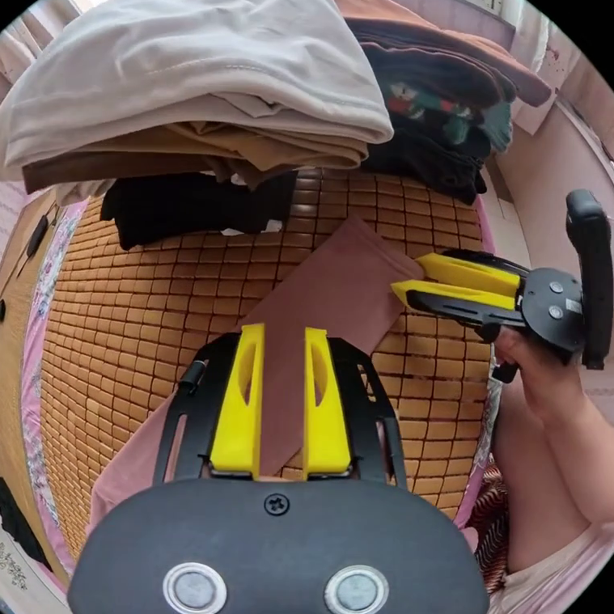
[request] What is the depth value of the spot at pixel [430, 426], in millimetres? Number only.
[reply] 251
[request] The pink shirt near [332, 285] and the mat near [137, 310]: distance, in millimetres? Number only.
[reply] 329
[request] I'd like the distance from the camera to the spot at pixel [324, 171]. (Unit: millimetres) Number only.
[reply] 368
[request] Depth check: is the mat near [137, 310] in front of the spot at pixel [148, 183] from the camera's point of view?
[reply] No
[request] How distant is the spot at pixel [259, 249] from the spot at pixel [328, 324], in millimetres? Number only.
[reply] 153
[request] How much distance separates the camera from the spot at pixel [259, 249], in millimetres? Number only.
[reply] 333
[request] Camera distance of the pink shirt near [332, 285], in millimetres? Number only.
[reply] 307
